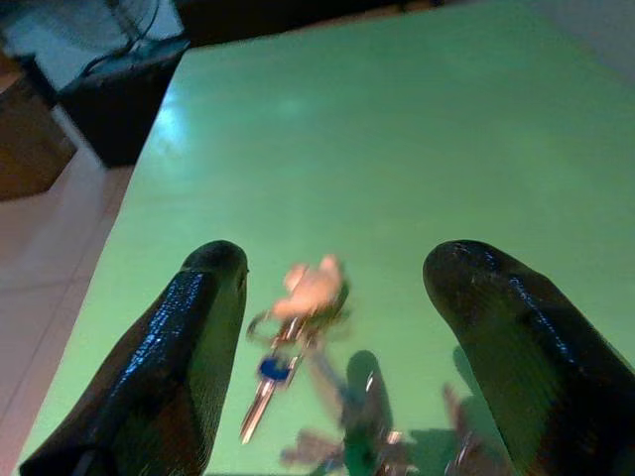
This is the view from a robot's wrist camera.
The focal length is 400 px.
<question>Given the spot at x=578, y=47 and the spot at x=279, y=437, return the one closer to the camera. Answer in JSON.</question>
<answer>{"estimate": "spot at x=279, y=437"}</answer>
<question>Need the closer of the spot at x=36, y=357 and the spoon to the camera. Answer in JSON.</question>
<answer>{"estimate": null}</answer>
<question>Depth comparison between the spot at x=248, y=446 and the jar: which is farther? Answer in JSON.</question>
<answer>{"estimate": null}</answer>
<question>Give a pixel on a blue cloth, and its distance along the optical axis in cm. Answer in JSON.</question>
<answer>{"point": null, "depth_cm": null}</answer>
<question>Point to the keys. Answer in JSON.</question>
<answer>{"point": [294, 332]}</answer>
